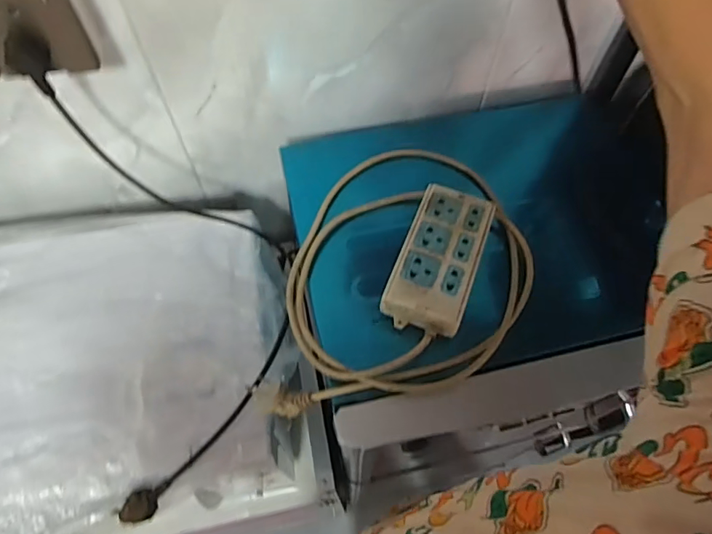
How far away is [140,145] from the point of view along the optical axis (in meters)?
0.614

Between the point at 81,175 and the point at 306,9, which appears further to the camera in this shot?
the point at 81,175

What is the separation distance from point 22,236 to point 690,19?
69.7cm

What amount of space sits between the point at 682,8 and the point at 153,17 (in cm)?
44.2

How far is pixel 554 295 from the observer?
97.1 centimetres

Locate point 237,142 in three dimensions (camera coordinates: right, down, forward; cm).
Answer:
(-15.4, -16.1, 64.1)

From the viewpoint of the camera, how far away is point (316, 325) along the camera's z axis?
19.25 inches

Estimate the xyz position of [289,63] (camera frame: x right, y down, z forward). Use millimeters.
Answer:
(-74, -230, 555)

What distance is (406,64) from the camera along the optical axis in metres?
0.584

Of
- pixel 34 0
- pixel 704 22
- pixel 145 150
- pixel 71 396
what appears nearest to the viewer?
pixel 704 22

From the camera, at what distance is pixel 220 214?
62.3 cm

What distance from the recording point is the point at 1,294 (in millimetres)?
570

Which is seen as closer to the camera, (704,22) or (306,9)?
(704,22)

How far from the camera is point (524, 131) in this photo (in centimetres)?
73.6

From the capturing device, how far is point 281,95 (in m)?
0.589

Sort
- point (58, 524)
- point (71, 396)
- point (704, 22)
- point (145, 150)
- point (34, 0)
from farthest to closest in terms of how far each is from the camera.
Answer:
point (145, 150) > point (71, 396) > point (58, 524) > point (34, 0) > point (704, 22)

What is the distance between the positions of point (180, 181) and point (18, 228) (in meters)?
0.207

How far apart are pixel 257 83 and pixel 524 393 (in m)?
0.865

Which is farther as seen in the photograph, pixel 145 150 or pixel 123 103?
pixel 145 150

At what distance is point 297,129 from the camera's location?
2.087ft

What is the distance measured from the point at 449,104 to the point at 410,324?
341mm

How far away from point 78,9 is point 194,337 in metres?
0.331

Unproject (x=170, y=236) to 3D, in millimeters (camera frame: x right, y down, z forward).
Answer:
(-230, -38, 612)
